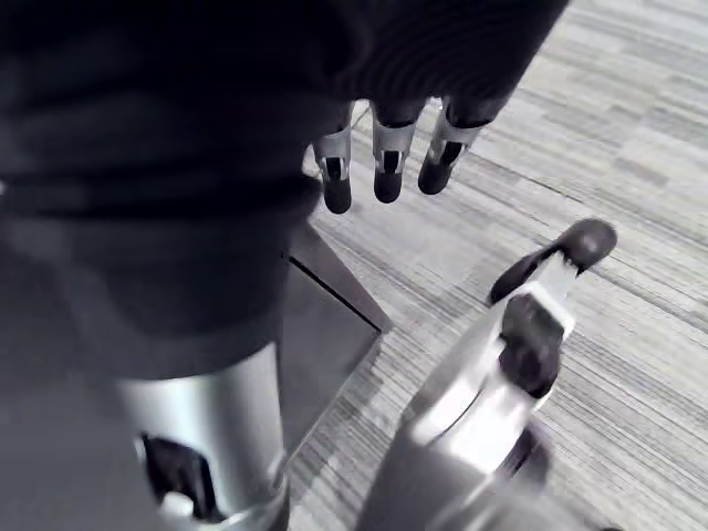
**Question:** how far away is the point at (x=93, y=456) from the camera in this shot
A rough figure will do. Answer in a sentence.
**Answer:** I'd estimate 15 cm.

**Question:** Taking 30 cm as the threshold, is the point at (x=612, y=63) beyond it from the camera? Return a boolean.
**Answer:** true

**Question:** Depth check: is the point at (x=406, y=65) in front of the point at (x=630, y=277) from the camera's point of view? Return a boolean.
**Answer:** true

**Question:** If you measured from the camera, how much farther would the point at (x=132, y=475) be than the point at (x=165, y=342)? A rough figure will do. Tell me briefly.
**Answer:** Looks like 12 cm.

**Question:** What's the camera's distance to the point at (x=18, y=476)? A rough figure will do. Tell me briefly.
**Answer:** About 13 cm.

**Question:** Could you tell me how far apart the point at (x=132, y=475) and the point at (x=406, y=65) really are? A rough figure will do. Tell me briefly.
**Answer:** Best guess: 21 cm.

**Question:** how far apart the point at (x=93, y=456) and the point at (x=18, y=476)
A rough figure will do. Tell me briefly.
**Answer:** About 3 cm apart.

